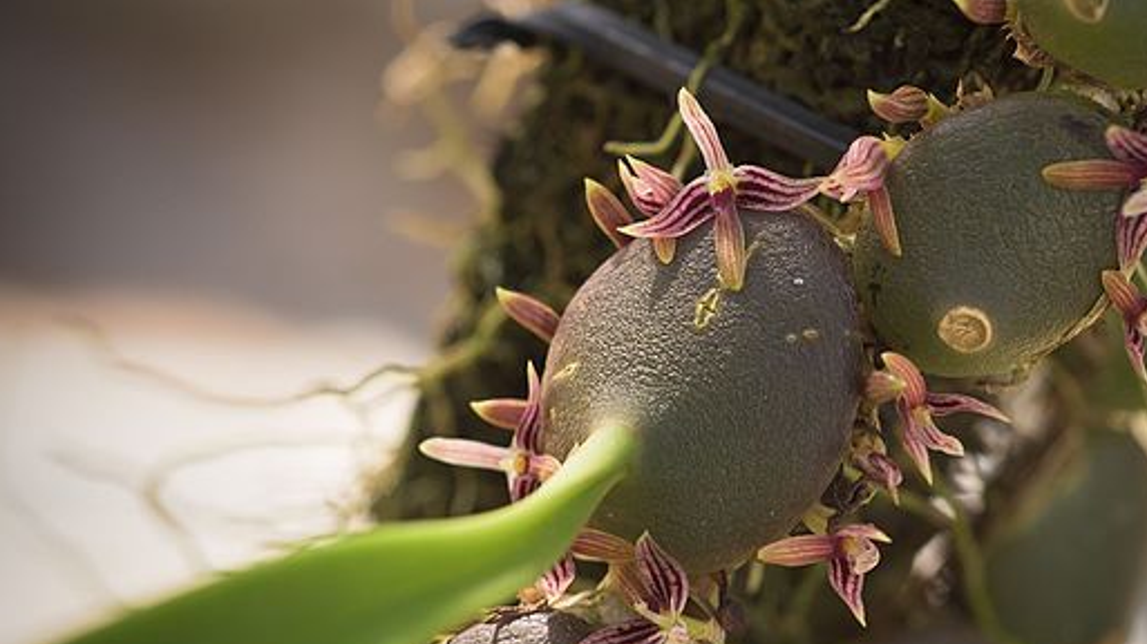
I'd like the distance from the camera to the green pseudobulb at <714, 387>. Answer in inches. 7.2
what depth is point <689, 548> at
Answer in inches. 7.2
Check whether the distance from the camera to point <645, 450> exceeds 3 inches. Yes
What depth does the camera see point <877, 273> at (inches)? 7.5
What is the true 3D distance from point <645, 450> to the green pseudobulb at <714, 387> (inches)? 0.3
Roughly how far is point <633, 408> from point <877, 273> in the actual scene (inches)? 0.9
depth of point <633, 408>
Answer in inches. 7.2
